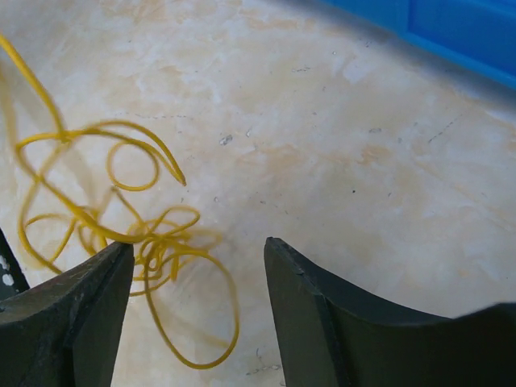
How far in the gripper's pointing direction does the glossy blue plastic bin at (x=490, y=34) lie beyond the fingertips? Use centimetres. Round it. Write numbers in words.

six centimetres

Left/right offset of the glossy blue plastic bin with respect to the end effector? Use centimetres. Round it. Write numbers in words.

twelve centimetres to the right

